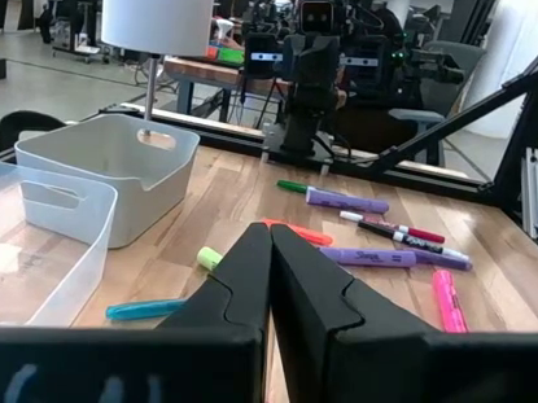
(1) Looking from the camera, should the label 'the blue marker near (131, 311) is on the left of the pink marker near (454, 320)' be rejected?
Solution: No
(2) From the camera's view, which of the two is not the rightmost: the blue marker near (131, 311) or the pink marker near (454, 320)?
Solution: The blue marker
